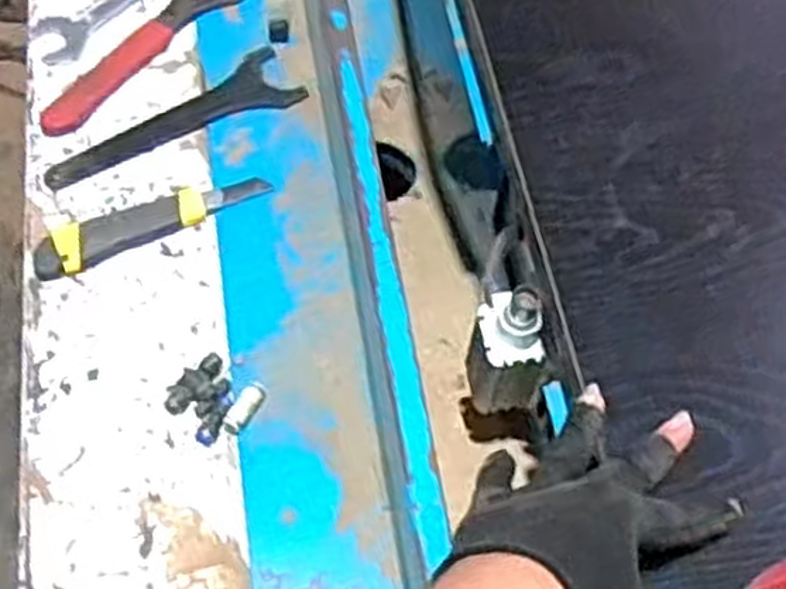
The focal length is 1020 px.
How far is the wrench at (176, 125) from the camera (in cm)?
90.9
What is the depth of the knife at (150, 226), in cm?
84.7
